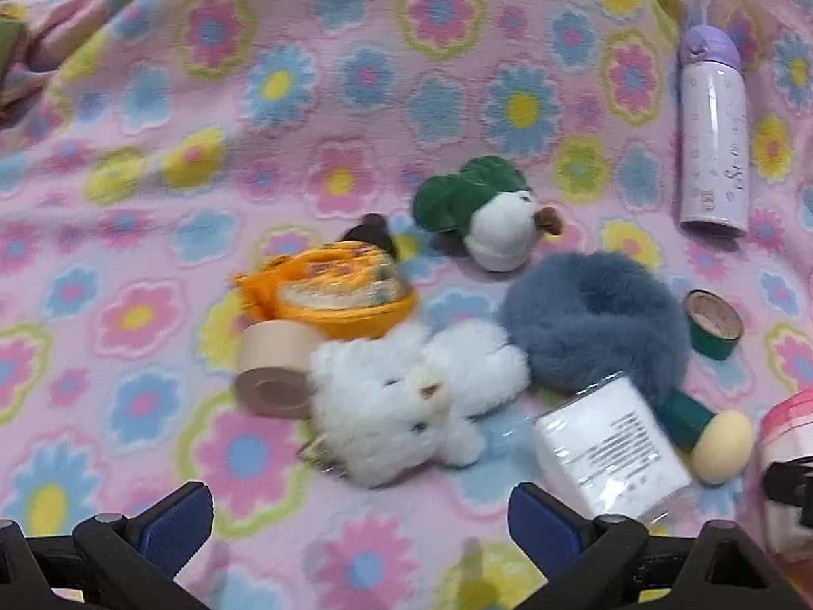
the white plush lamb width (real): 63 mm
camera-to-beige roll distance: 214 mm
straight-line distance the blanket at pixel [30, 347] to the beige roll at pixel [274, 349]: 174 mm
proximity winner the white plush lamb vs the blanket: The white plush lamb
